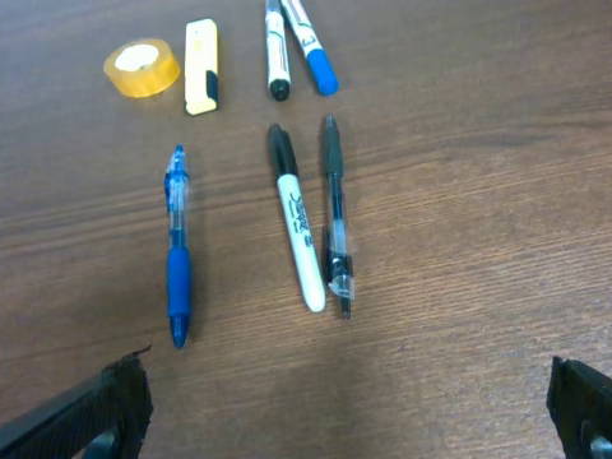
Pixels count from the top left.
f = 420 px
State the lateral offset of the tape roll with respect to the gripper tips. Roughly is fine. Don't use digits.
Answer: Left: one hundred sixty-six millimetres.
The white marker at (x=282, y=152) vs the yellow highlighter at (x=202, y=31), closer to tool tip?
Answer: The white marker.
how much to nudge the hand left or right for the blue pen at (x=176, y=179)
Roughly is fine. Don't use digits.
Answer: Left: one hundred fourteen millimetres.
